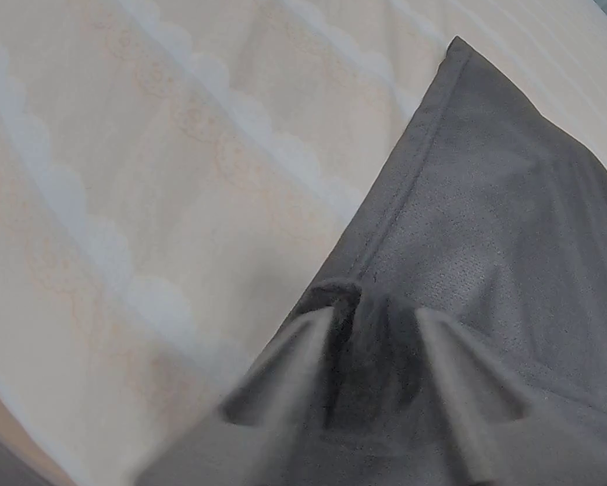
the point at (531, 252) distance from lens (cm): 13.9
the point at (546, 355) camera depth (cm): 12.6
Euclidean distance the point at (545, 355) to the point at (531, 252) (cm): 5.7
